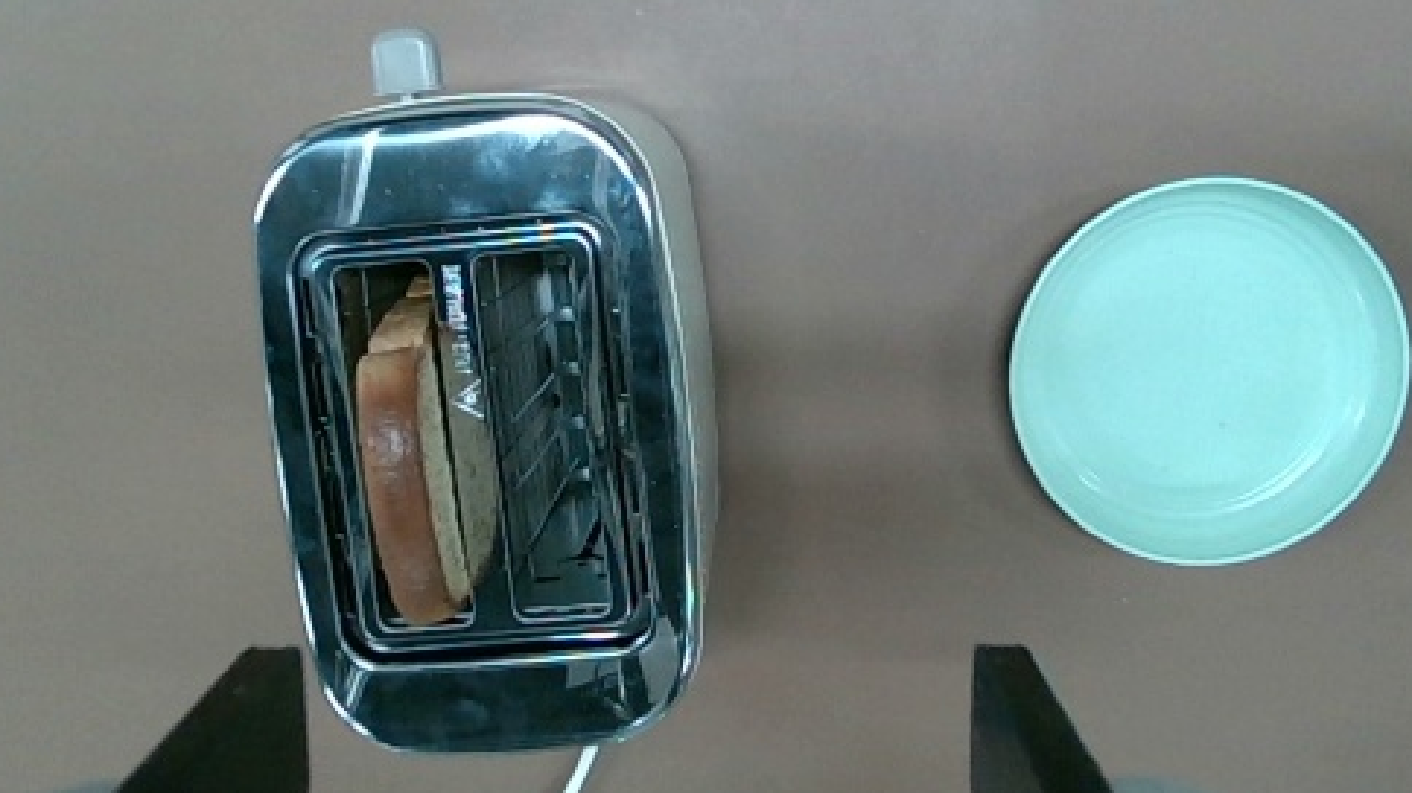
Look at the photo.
more distant of the toaster at column 666, row 409 / the pale green plate at column 1209, row 371: The pale green plate
the pale green plate at column 1209, row 371 width (real): 0.20 metres
Euclidean distance the toaster at column 666, row 409 to the pale green plate at column 1209, row 371: 0.32 metres
